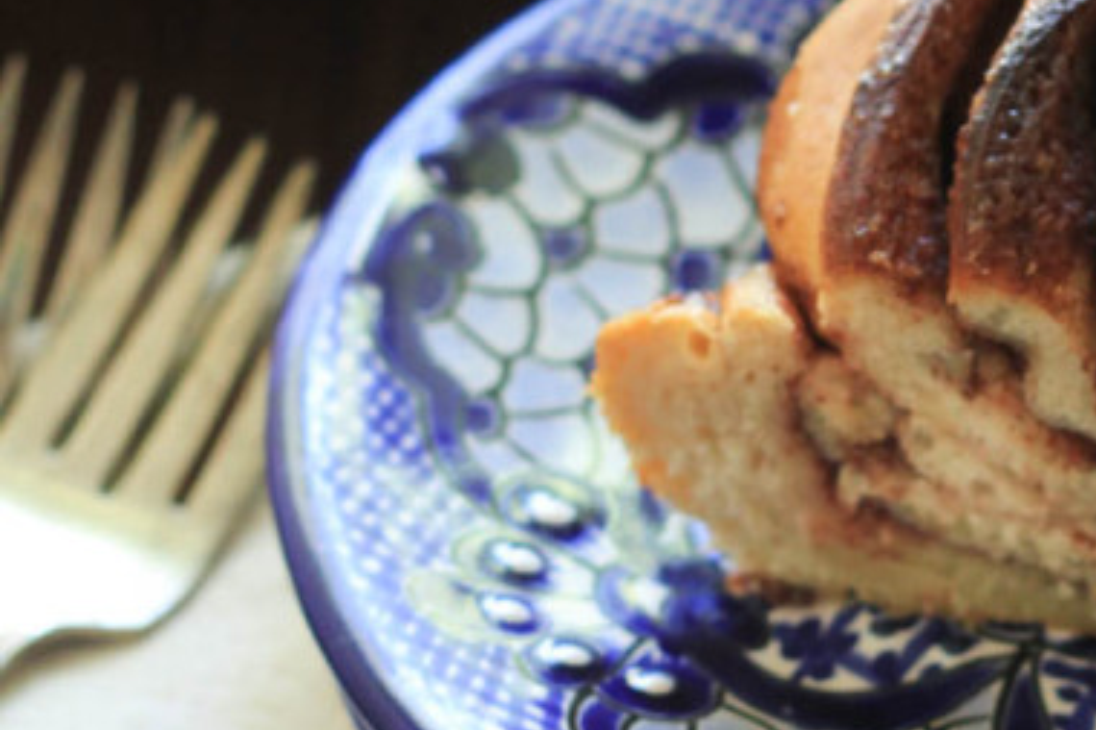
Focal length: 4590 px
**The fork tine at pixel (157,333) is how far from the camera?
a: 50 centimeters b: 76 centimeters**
a

